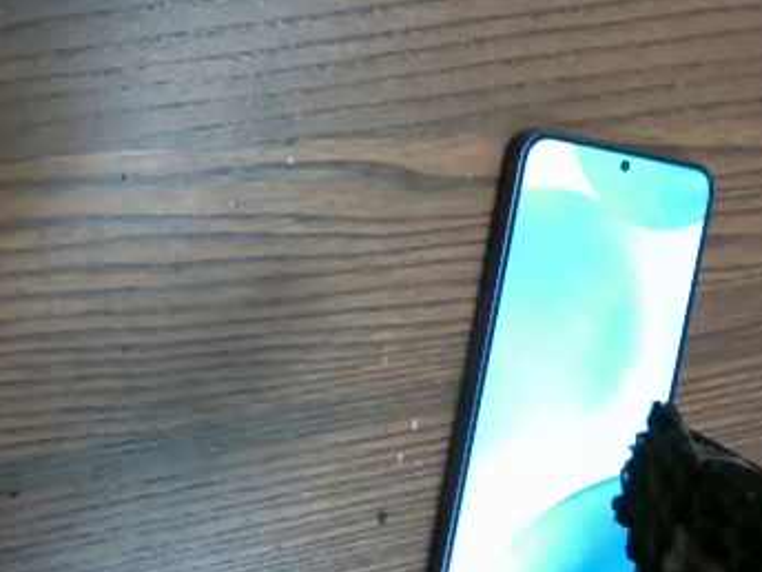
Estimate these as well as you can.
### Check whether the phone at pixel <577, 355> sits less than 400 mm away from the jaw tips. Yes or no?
Yes.

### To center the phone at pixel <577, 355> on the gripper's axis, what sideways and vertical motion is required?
Right: 85 mm and down: 67 mm.

